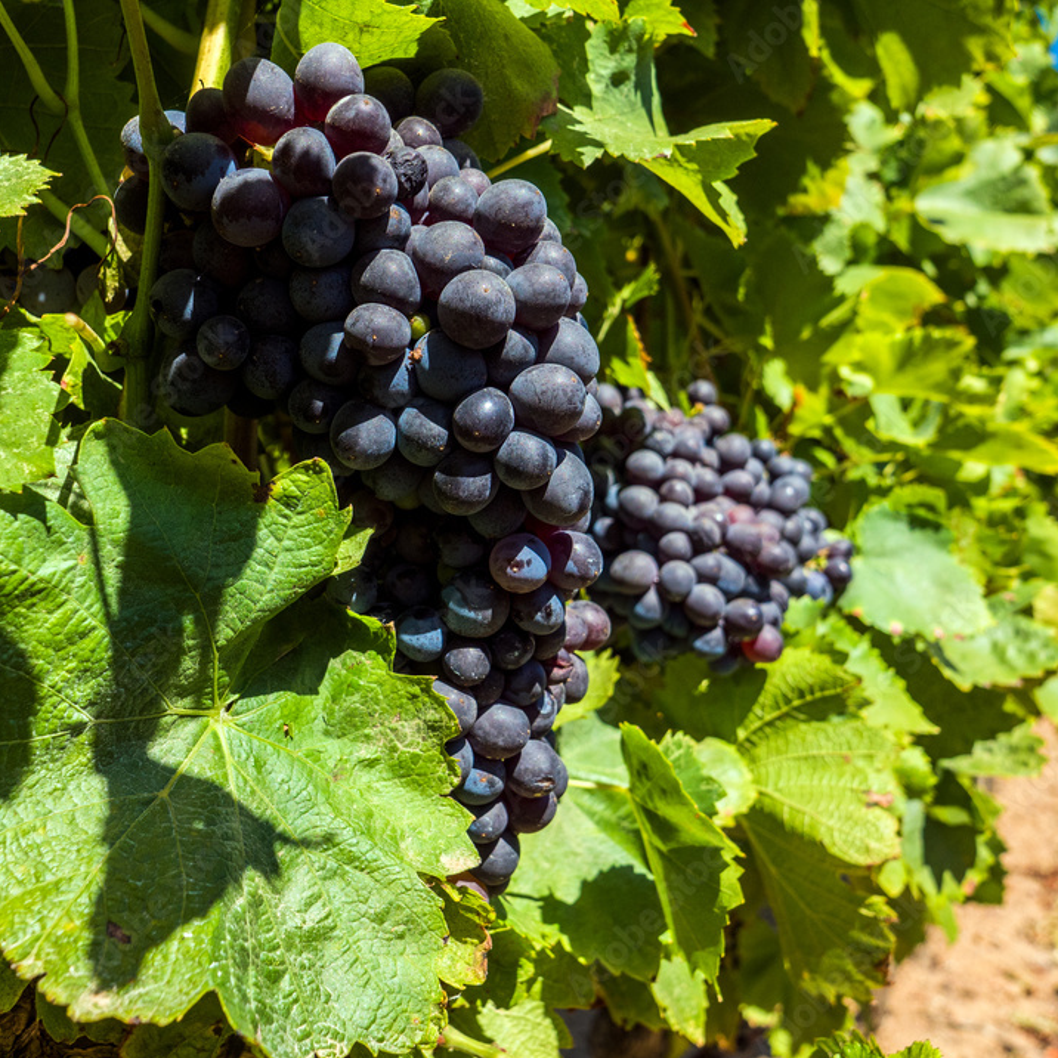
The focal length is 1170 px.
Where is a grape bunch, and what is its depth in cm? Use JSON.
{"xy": [404, 380], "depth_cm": 26.6}
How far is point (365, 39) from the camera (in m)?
0.27
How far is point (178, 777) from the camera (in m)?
0.26
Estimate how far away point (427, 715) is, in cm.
27.0
